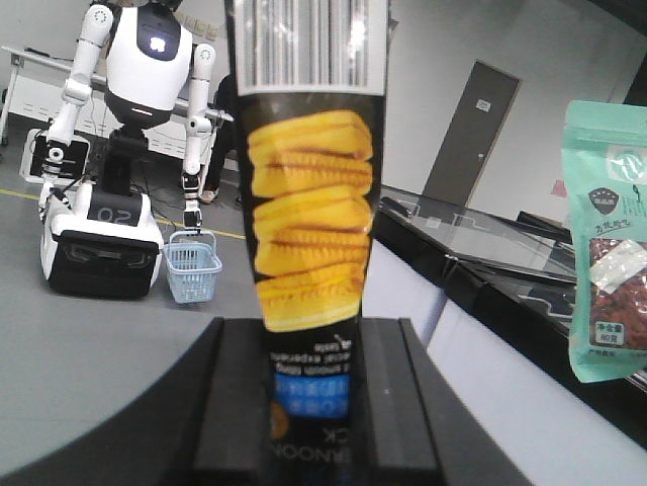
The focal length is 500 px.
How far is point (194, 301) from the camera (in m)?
2.280
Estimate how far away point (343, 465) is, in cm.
9.8
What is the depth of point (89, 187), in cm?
207.4
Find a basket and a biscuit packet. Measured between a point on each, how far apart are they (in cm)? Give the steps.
Basket: pixel (194, 263), depth ~ 234.2 cm
Biscuit packet: pixel (605, 134), depth ~ 33.5 cm
Gap across the image ~ 78.5 cm
Depth gap = 234.2 - 33.5 = 200.7 cm
Straight-line distance = sqrt(gap across the image**2 + depth gap**2) = sqrt(78.5**2 + 200.7**2) = 215.5 cm
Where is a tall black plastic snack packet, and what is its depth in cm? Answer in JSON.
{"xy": [308, 58], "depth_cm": 8.0}
